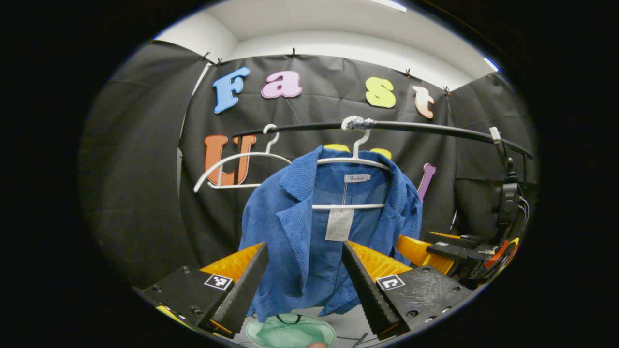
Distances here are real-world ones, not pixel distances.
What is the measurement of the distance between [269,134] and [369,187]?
0.568 meters

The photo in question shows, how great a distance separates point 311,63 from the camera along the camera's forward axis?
0.670 meters

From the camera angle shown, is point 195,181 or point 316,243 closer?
point 316,243

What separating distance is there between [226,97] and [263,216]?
2.737ft

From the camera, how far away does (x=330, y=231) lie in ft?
0.908

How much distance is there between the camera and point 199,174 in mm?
679

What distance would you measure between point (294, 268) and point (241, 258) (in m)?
0.147

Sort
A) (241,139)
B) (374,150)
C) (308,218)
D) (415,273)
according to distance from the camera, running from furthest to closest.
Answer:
(374,150) > (241,139) > (308,218) > (415,273)

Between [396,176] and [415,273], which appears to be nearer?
[415,273]

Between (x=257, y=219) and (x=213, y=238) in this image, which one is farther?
(x=213, y=238)

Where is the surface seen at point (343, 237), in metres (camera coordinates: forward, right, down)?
(0.275, 0.066, 0.133)

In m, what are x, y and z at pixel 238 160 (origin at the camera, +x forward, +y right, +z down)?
(0.481, -0.240, -0.062)

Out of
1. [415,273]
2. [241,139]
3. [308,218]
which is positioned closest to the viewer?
[415,273]

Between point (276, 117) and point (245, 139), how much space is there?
0.193 m

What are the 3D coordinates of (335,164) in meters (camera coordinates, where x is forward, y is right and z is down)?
(0.265, 0.045, -0.025)

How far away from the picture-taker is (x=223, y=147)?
684mm

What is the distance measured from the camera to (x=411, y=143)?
64.8 centimetres

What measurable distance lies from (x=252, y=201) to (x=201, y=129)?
746 mm

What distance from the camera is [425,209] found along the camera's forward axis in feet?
2.130

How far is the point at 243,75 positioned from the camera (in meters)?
0.666

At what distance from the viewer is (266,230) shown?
227 millimetres

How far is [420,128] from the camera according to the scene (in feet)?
0.613

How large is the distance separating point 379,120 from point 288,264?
2.472 ft
